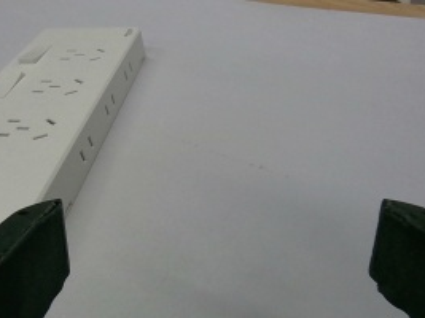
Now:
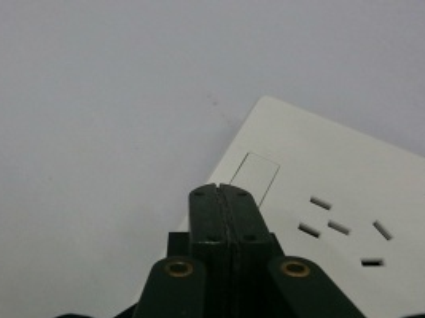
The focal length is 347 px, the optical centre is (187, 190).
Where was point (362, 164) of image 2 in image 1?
[93, 36]
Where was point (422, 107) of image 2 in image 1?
[149, 27]
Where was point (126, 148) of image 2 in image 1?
out of view
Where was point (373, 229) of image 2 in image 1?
[96, 51]
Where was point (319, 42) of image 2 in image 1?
[93, 18]
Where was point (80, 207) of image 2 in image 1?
out of view
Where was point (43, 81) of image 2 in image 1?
out of view
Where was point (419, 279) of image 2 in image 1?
[116, 58]
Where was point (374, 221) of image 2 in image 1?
[97, 49]
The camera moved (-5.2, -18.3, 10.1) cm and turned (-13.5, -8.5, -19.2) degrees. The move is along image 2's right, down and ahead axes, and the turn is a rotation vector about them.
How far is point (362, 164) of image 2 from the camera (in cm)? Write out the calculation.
In image 1: (93, 36)
Lens distortion: small
With the camera's turn undone = (93, 36) rotated by (13.5, 8.5, 19.2) degrees = (213, -88)
Parallax in y = -88 - 164 = -252 px
Pixels from centre = -88 - 190 = -278 px
Depth = (focal length * move down - pixels from centre * move ahead) / parallax = (347 * (-18.3) - (-278) * 10.1) / (-252) = (-6350.1 - (-2807.8)) / (-252) = -3542.3 / (-252) = 14.1 cm
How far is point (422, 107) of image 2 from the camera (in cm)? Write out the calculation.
In image 1: (149, 27)
Lens distortion: small
With the camera's turn undone = (149, 27) rotated by (13.5, 8.5, 19.2) degrees = (278, -83)
Parallax in y = -83 - 107 = -190 px
Pixels from centre = -83 - 190 = -273 px
Depth = (focal length * move down - pixels from centre * move ahead) / parallax = (347 * (-18.3) - (-273) * 10.1) / (-190) = (-6350.1 - (-2757.3)) / (-190) = -3592.8 / (-190) = 18.9 cm
